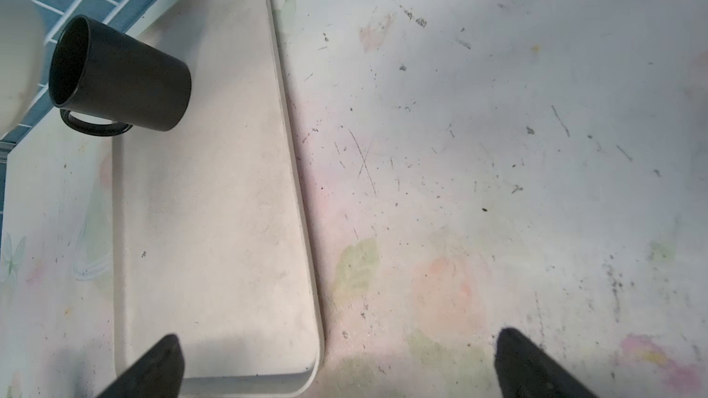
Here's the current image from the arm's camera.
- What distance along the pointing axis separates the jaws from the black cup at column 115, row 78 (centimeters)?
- 22.8 centimeters
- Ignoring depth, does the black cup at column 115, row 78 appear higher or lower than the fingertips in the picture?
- higher
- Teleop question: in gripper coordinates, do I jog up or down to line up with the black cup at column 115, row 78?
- up
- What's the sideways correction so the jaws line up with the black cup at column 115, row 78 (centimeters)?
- 19.4 centimeters left
